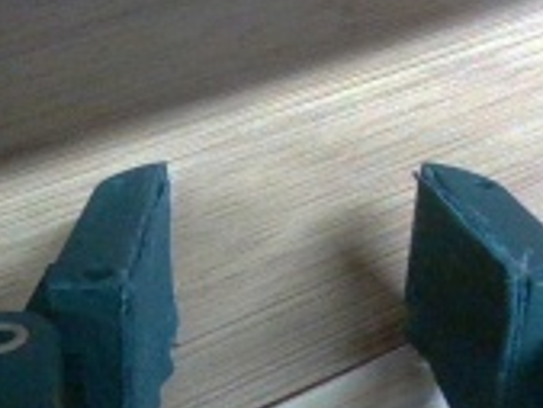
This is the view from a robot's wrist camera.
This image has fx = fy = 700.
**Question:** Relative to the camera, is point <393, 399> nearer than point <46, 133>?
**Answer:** Yes

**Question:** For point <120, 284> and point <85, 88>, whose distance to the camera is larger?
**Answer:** Point <85, 88>

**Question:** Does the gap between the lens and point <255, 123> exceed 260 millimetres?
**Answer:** No

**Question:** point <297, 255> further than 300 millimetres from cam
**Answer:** No

